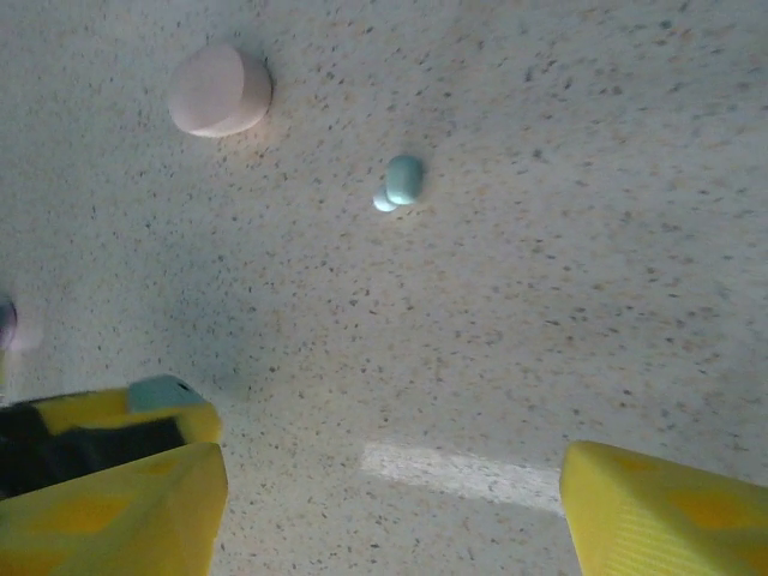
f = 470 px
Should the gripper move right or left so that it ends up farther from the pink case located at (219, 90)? Right
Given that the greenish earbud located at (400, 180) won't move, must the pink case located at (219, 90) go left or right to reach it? Right
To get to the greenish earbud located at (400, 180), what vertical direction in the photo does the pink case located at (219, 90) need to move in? Down
